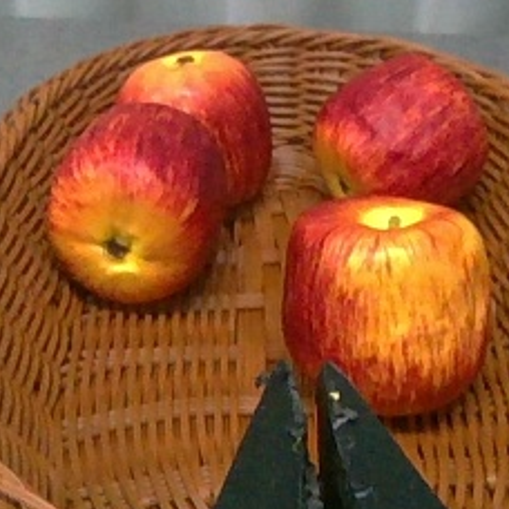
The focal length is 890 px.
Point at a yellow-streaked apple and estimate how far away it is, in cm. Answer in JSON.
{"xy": [141, 177], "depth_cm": 31.2}
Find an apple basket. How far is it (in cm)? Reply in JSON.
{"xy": [70, 423], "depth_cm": 28.8}
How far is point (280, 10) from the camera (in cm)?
67.4
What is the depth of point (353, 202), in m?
0.298
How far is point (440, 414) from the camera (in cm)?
29.3
